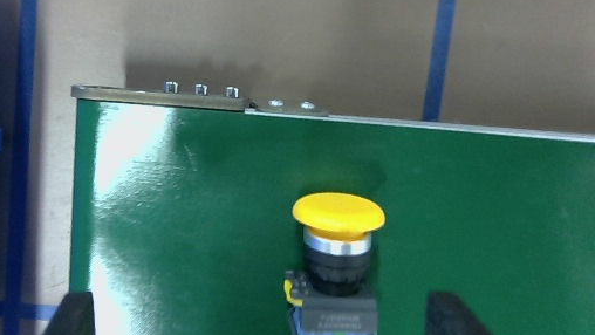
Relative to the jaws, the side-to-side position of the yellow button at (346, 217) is four centimetres to the right.
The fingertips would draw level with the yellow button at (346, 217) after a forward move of nine centimetres.
